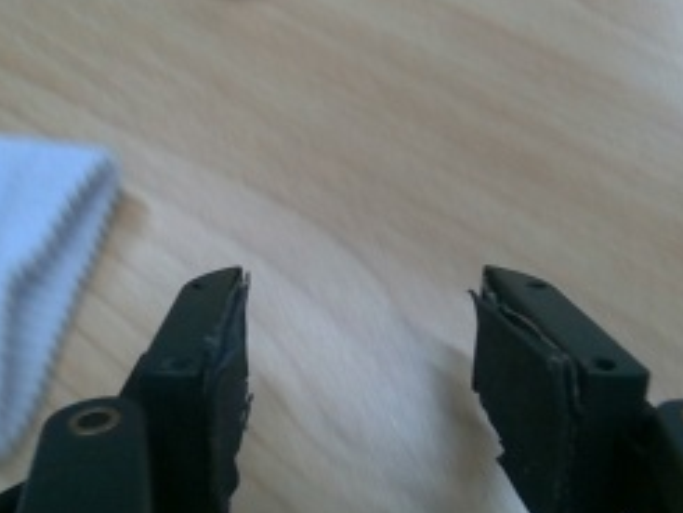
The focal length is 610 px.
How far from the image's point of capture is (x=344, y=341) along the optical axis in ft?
0.419

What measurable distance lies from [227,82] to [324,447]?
0.097 metres

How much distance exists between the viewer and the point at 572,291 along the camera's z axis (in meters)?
0.131

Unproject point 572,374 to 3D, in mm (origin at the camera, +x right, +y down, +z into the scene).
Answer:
(27, 14, 71)

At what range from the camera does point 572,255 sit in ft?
0.443

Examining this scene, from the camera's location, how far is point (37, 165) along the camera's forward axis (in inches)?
5.34

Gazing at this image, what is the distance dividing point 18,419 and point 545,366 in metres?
0.104

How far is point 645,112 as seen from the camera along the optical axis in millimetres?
151

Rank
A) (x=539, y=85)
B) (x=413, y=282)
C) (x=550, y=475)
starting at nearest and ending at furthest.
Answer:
(x=550, y=475), (x=413, y=282), (x=539, y=85)

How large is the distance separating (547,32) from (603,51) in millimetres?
15

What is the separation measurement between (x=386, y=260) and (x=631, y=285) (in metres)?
0.052

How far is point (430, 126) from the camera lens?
0.151 meters

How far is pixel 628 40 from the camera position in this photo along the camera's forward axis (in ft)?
0.528

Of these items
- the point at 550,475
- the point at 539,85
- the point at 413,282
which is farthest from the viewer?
the point at 539,85

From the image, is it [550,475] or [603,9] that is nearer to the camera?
[550,475]

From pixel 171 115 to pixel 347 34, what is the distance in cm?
5.2

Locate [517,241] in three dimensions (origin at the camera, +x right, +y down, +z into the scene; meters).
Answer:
(0.039, -0.003, 0.137)

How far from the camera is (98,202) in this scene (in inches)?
5.43

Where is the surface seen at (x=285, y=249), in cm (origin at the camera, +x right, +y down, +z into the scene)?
(-1.3, -0.1, 13.8)

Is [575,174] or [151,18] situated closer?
[575,174]

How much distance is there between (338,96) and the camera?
0.513 feet

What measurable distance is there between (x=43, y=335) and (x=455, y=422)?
8.8 centimetres

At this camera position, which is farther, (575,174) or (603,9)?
(603,9)
